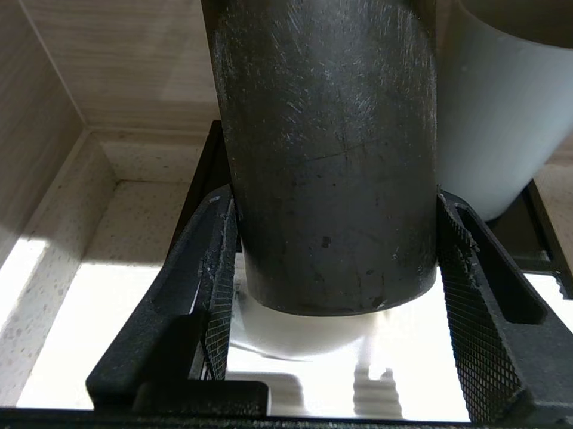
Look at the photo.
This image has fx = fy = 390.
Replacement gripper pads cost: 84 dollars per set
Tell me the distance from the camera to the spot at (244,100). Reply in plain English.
The spot at (244,100) sits about 3.6 inches away.
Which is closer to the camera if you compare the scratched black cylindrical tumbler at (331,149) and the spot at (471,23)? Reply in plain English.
Should be the scratched black cylindrical tumbler at (331,149).
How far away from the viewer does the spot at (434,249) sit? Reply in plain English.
4.2 inches from the camera.
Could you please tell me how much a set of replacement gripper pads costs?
A set of replacement gripper pads costs 84 dollars.
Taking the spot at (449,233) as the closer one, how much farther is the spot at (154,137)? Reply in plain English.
7.7 inches.
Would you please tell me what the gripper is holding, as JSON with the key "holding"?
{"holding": "scratched black cylindrical object"}
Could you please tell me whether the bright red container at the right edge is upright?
It's pale grey, not red; it looks upright.
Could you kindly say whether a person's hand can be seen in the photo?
No, there is no person's hand in view.
